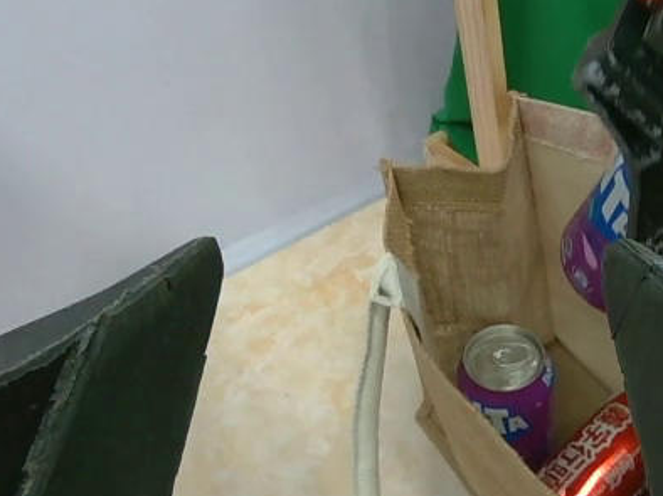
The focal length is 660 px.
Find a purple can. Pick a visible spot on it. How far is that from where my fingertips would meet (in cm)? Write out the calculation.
Where the fingertips would meet: at (411, 257), depth ~ 14.9 cm
Purple can: at (505, 369), depth ~ 43.0 cm
Ahead = object depth - fingertip depth = 43.0 - 14.9 = 28.1 cm
Right of the fingertips ~ 6.3 cm
Down from the fingertips ~ 11.0 cm
Straight-line distance = sqrt(ahead**2 + right**2 + down**2) = sqrt(28.1**2 + 6.3**2 + 11.0**2) = 30.8 cm
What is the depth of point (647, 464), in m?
0.121
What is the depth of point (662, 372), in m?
0.114
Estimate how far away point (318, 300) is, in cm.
67.3
